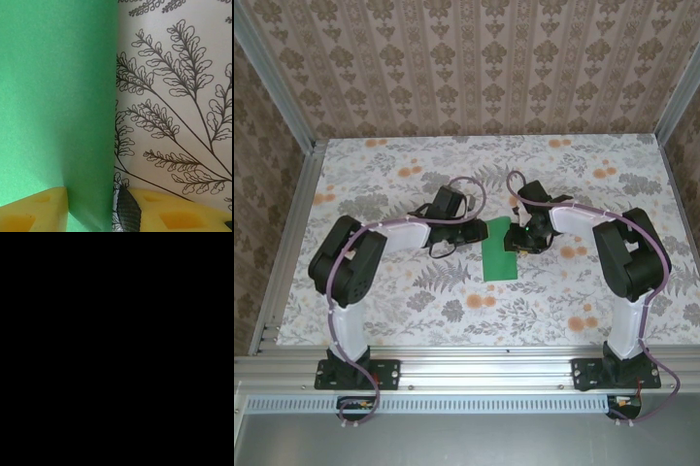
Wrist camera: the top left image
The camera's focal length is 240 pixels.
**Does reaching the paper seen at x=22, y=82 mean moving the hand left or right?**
left

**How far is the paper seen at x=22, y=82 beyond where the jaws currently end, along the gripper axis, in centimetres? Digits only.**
1.6

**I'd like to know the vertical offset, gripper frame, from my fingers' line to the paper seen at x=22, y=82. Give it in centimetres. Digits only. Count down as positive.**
-4.2

